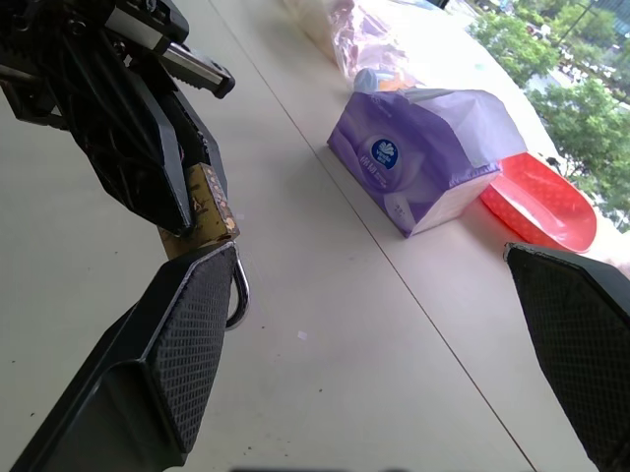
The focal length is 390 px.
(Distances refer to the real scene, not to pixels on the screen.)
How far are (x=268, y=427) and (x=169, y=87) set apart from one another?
0.162m

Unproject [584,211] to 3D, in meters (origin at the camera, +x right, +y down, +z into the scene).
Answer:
(0.280, -0.024, 0.393)

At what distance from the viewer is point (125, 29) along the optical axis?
0.129 m

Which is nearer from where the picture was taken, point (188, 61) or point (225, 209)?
point (225, 209)

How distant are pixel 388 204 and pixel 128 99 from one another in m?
0.252

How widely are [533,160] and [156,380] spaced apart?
0.435m

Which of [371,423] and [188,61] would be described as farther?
[371,423]

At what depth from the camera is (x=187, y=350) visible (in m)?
0.069

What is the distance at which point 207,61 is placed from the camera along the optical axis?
6.74 inches

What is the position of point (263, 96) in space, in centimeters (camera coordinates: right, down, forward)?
(-4.7, -13.9, 39.0)

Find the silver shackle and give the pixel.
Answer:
(238, 292)

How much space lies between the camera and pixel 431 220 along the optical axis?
0.329m

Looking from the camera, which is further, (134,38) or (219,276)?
(134,38)

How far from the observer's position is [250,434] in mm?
187

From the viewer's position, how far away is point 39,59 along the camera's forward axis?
11.5cm

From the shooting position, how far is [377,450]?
20.4cm

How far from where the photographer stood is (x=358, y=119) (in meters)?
0.338

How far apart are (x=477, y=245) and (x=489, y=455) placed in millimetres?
186
